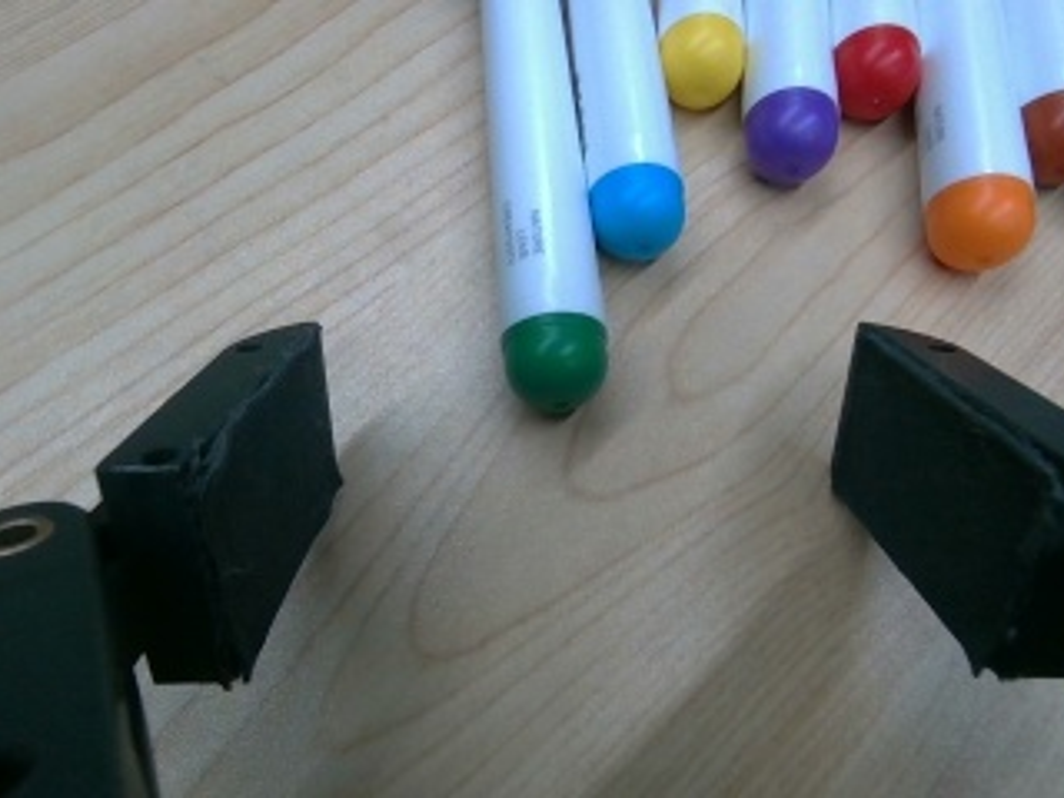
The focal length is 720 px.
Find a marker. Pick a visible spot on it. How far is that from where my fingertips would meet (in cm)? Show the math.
Where the fingertips would meet: at (573, 367), depth ≈ 10.8 cm
Marker: at (550, 274), depth ≈ 10.0 cm
Forward = object depth − fingertip depth = 10.0 − 10.8 = -0.8 cm
Right of the fingertips ≈ -0.4 cm
Down from the fingertips ≈ -1.2 cm
Distance = √(forward² + right² + down²) = √((-0.8)² + (-0.4)² + (-1.2)²) = 1.5 cm
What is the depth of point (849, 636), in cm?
9.4
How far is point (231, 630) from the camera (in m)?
0.064
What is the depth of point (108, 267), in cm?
11.7
